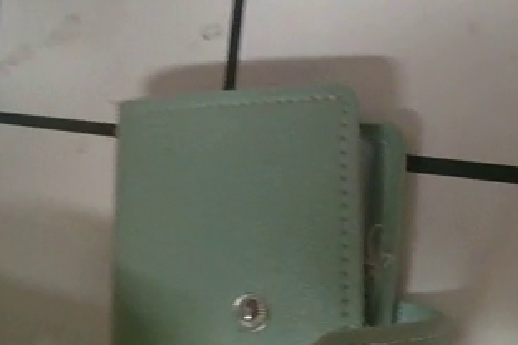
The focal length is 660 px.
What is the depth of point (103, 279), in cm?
19.6
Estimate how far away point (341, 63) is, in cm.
16.4
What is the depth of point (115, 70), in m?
0.198
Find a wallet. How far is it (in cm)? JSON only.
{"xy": [259, 196], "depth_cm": 15.0}
